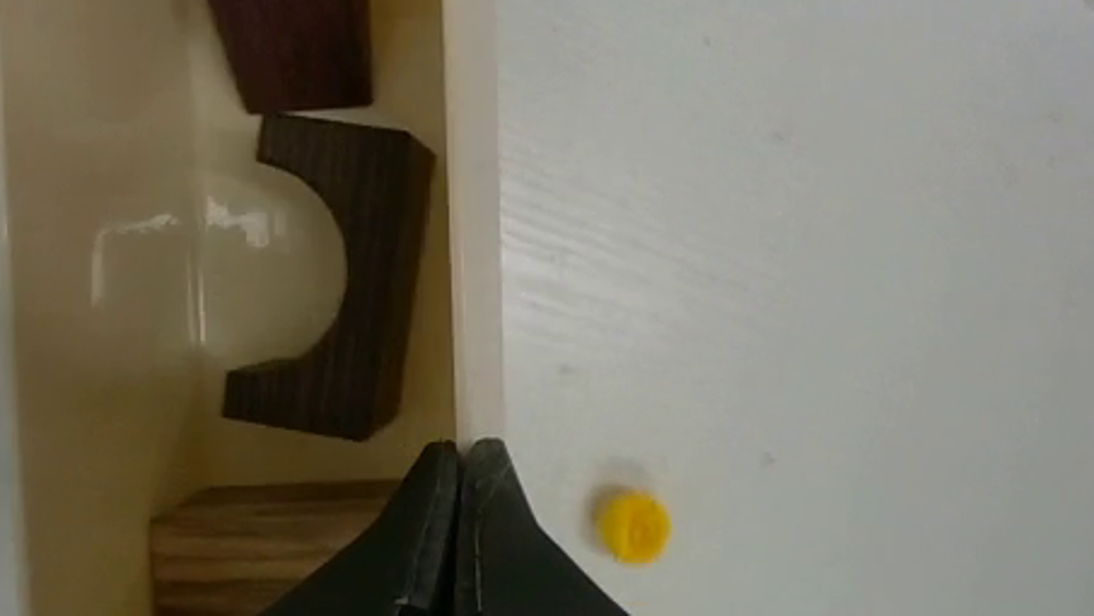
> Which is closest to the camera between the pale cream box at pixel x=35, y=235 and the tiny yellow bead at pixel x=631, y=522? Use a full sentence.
Comparing the pale cream box at pixel x=35, y=235 and the tiny yellow bead at pixel x=631, y=522, the smaller distance from the camera belongs to the pale cream box.
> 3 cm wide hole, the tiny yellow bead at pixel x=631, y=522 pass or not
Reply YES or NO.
YES
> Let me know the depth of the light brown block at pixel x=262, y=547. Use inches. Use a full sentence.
In camera coordinates, the light brown block at pixel x=262, y=547 has a depth of 6.8 in.
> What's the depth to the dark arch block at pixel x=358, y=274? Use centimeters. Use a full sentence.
In camera coordinates, the dark arch block at pixel x=358, y=274 has a depth of 18.4 cm.
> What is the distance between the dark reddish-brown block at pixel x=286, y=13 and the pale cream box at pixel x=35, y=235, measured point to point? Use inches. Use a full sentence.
Going straight from the dark reddish-brown block at pixel x=286, y=13 to the pale cream box at pixel x=35, y=235 covers 2.5 in.
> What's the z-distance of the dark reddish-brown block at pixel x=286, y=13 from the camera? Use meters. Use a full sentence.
The distance from the camera to the dark reddish-brown block at pixel x=286, y=13 is 0.180 m.
